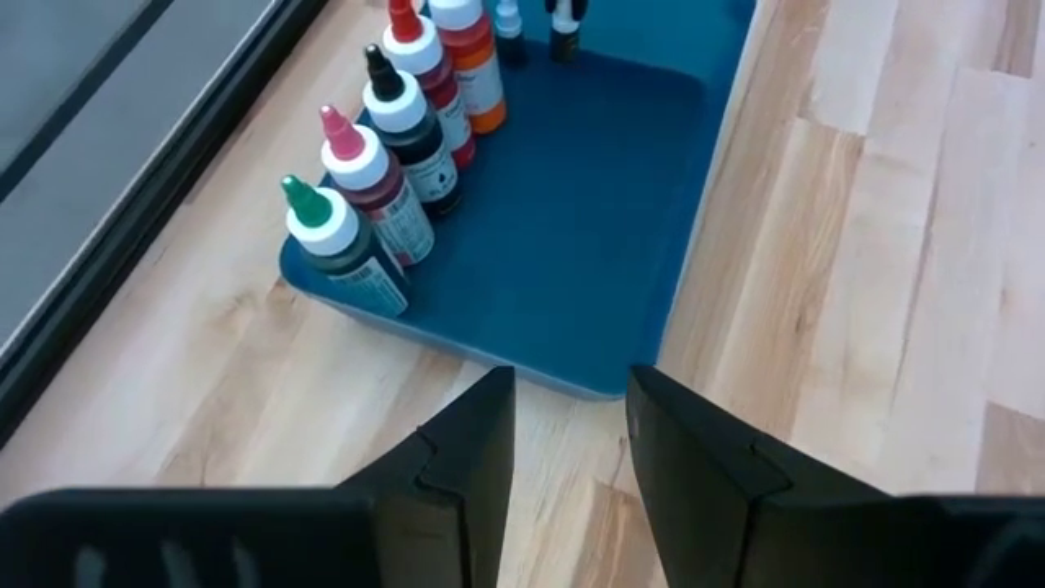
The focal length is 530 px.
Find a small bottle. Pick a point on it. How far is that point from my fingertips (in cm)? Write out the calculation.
Where the fingertips would meet: pixel (574, 391), depth ≈ 11.0 cm
Small bottle: pixel (335, 236), depth ≈ 22.8 cm
Ahead = object depth - fingertip depth = 22.8 - 11.0 = 11.8 cm
Right of the fingertips ≈ -9.2 cm
Down from the fingertips ≈ -4.6 cm
Distance = sqrt(ahead^2 + right^2 + down^2) = sqrt(11.8^2 + (-9.2)^2 + (-4.6)^2) = 15.7 cm
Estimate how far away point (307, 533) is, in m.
0.034
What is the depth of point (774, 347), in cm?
29.1
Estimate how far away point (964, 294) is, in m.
0.294
